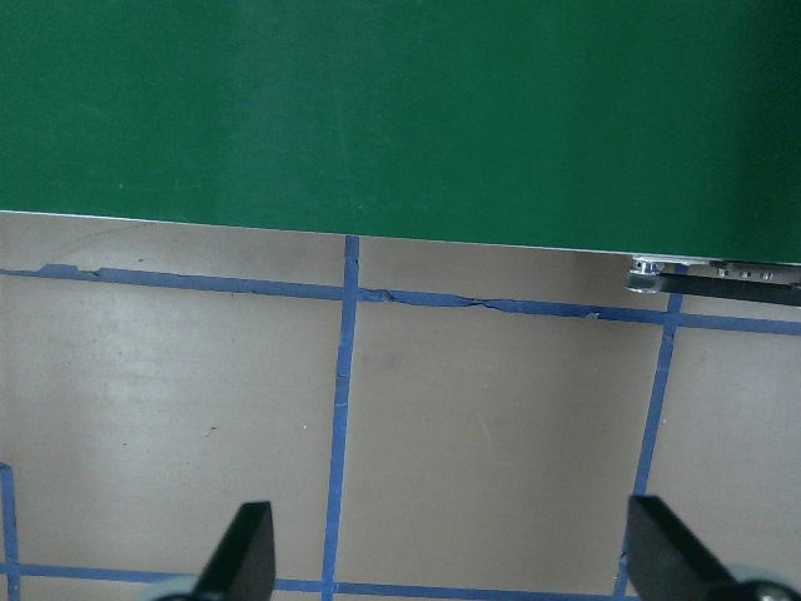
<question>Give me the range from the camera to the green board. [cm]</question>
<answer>About 32.9 centimetres</answer>
